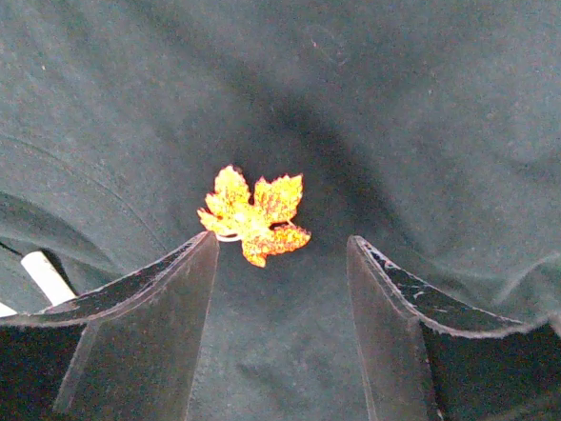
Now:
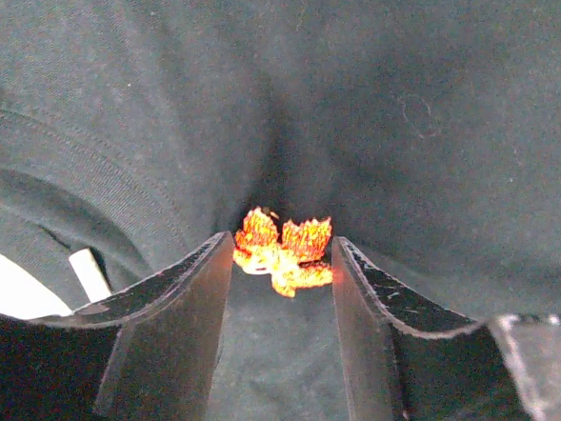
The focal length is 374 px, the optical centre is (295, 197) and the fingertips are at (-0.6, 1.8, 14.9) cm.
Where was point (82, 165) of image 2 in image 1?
[14, 161]
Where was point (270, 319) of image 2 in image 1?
[245, 291]
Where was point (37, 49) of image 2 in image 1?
out of view
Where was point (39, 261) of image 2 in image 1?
out of view
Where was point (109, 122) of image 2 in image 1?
[33, 112]
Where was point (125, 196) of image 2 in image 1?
[64, 186]
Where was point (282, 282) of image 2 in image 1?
[253, 249]
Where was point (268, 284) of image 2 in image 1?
[239, 252]
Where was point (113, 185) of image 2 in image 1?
[50, 176]
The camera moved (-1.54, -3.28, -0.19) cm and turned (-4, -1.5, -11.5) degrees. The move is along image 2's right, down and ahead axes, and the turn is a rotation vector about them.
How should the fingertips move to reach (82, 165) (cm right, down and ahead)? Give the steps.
Match in image 1: (14, 161)
Lens distortion: small
Corrected for the turn = (14, 161) rotated by (4, 1.5, 11.5) degrees = (40, 81)
Shift in y = 81 - 165 = -84 px
Pixels from centre = 81 - 197 = -116 px
Depth = (focal length · move down - pixels from centre · move ahead) / shift = (374 · (-3.28) - (-116) · (-0.19)) / (-84) = (-1226.72 - 22.04) / (-84) = -1248.76 / (-84) = 14.9 cm
Right of the camera = (x - centre x) · depth / focal length = (82 - 295) · 14.9 / 374 = -8.5 cm
Down from the camera = (y - centre y) · depth / focal length = (165 - 197) · 14.9 / 374 = -1.3 cm
Offset = (right, down, depth) - fingertips = (-8.5, -1.3, 14.9) - (-0.6, 1.8, 14.9) = (-7.9, -3.1, 0.0) cm
Between the fingers? no
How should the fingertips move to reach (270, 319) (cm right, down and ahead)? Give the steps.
Match in image 1: (245, 291)
Lens distortion: small
Corrected for the turn = (245, 291) rotated by (4, 1.5, 11.5) degrees = (241, 253)
Shift in y = 253 - 319 = -66 px
Pixels from centre = 253 - 197 = 56 px
Depth = (focal length · move down - pixels from centre · move ahead) / shift = (374 · (-3.28) - 56 · (-0.19)) / (-66) = (-1226.72 - (-10.64)) / (-66) = -1216.08 / (-66) = 18.4 cm
Right of the camera = (x - centre x) · depth / focal length = (270 - 295) · 18.4 / 374 = -1.2 cm
Down from the camera = (y - centre y) · depth / focal length = (319 - 197) · 18.4 / 374 = 6.0 cm
Offset = (right, down, depth) - fingertips = (-1.2, 6.0, 18.4) - (-0.6, 1.8, 14.9) = (-0.6, 4.2, 3.5) cm
Between the fingers? no
